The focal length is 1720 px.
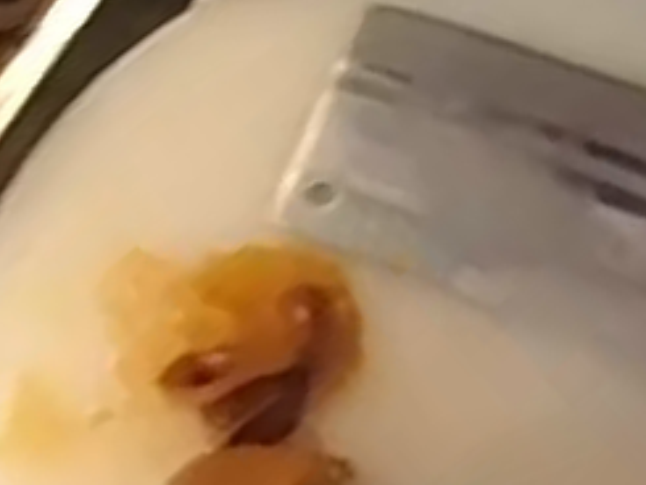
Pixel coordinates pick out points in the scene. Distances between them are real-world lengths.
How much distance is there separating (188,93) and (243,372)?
123 mm

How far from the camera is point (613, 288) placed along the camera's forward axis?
630mm

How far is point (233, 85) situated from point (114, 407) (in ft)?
0.43

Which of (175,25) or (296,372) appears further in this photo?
(175,25)

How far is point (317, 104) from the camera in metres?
0.67

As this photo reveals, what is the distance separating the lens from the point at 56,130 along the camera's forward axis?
672 millimetres

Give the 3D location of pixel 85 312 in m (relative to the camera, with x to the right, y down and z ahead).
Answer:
(-0.088, 0.026, 0.654)

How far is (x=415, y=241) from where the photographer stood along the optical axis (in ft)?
2.13

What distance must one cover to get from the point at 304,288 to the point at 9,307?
114 mm

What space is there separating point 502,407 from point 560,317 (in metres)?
0.04

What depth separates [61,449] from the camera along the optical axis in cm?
64.5

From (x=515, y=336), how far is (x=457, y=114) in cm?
8.8

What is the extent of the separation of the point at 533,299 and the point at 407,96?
0.305ft

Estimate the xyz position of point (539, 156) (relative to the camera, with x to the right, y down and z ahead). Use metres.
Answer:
(0.081, -0.032, 0.644)

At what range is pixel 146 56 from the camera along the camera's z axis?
0.68 metres

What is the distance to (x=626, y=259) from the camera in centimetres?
63.0

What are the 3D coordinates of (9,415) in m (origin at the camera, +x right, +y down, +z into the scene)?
(-0.116, 0.064, 0.655)

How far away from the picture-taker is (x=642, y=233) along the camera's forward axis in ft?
2.06

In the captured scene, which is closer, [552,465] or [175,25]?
[552,465]

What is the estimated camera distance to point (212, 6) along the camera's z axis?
67.8 centimetres
